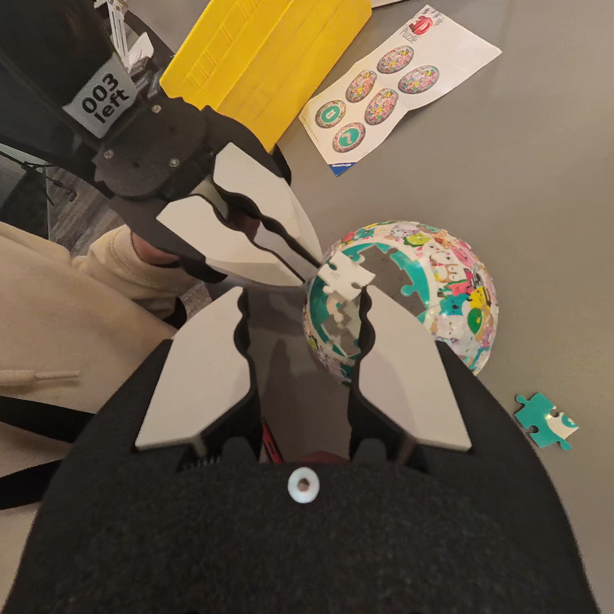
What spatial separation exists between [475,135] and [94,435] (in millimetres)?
369

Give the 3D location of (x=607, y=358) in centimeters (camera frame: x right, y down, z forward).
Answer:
(21.3, 3.7, 18.3)

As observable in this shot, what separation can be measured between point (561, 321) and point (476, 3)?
385 millimetres

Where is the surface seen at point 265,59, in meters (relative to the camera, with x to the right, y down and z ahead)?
(-0.051, -0.307, 0.320)

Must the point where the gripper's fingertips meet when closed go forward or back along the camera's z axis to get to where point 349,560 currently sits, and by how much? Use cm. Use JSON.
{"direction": "back", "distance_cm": 10.3}

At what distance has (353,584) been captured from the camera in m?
0.038

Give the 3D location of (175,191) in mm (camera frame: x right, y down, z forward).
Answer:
(-80, -71, 158)

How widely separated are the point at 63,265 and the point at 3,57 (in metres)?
0.215

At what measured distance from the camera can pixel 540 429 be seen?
0.614 ft

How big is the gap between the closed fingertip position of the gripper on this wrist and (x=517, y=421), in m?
0.196

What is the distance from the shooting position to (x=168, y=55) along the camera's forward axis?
2.479 ft

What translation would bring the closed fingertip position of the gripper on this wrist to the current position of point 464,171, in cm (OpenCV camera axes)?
(16.1, -12.8, 11.9)

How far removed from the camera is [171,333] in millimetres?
333

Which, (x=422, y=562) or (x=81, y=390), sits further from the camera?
(x=81, y=390)

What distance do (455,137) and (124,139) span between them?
1.003 feet

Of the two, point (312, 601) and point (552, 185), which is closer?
point (312, 601)

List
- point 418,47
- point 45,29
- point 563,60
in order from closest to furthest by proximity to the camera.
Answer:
point 45,29
point 563,60
point 418,47

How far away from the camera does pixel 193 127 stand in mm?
155

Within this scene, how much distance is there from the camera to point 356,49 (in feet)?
1.238

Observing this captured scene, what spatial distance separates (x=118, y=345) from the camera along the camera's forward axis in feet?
0.847

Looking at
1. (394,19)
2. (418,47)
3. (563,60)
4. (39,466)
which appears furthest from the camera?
(394,19)

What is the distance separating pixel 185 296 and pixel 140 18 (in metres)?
1.256

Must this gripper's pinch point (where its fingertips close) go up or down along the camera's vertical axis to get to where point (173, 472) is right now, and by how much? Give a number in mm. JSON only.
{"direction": "down", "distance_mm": 45}

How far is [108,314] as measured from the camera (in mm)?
269

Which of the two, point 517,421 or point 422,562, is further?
point 517,421

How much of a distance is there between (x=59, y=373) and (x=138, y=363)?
0.066 meters

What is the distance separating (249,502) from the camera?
0.153 ft
